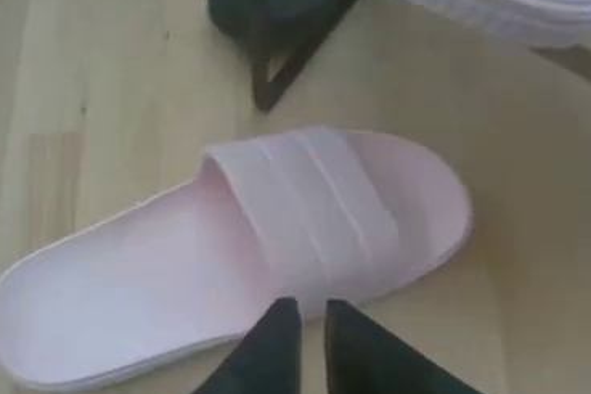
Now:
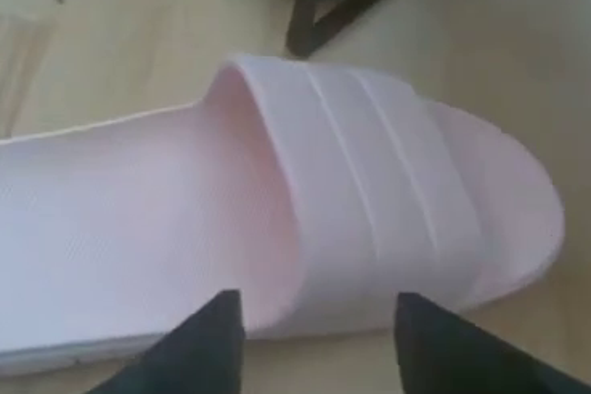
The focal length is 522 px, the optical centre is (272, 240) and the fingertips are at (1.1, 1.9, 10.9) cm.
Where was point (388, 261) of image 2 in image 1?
[334, 276]
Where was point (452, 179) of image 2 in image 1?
[375, 203]
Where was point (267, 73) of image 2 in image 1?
[233, 156]
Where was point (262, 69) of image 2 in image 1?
[229, 155]
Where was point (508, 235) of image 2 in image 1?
[426, 227]
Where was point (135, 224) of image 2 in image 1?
[173, 273]
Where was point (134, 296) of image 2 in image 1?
[183, 320]
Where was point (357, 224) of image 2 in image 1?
[308, 255]
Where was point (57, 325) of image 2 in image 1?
[139, 351]
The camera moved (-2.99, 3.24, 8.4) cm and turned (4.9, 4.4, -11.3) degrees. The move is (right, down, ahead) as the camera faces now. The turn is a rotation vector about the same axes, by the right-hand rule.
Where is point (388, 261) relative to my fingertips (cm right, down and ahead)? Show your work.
Same point in image 1: (334, 276)
Lens distortion: small
Corrected for the turn = (334, 276) rotated by (-4.9, -4.4, 11.3) degrees = (282, 328)
Parallax in x = 282 - 388 = -106 px
Pixels from centre = 282 - 272 = 10 px
Depth = (focal length · move right - pixels from centre · move ahead) / parallax = (522 · (-2.99) - 10 · 8.4) / (-106) = (-1560.78 - 84) / (-106) = -1644.78 / (-106) = 15.5 cm
Right of the camera = (x - centre x) · depth / focal length = (388 - 272) · 15.5 / 522 = 3.4 cm
Down from the camera = (y - centre y) · depth / focal length = (261 - 240) · 15.5 / 522 = 0.6 cm
Offset = (right, down, depth) - fingertips = (3.4, 0.6, 15.5) - (1.1, 1.9, 10.9) = (2.3, -1.3, 4.6) cm
Between the fingers? no
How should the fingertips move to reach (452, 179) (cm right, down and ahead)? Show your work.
Same point in image 1: (375, 203)
Lens distortion: small
Corrected for the turn = (375, 203) rotated by (-4.9, -4.4, 11.3) degrees = (335, 264)
Parallax in x = 335 - 452 = -117 px
Pixels from centre = 335 - 272 = 63 px
Depth = (focal length · move right - pixels from centre · move ahead) / parallax = (522 · (-2.99) - 63 · 8.4) / (-117) = (-1560.78 - 529.2) / (-117) = -2089.98 / (-117) = 17.9 cm
Right of the camera = (x - centre x) · depth / focal length = (452 - 272) · 17.9 / 522 = 6.2 cm
Down from the camera = (y - centre y) · depth / focal length = (179 - 240) · 17.9 / 522 = -2.1 cm
Offset = (right, down, depth) - fingertips = (6.2, -2.1, 17.9) - (1.1, 1.9, 10.9) = (5.1, -4.0, 7.0) cm
Between the fingers? no
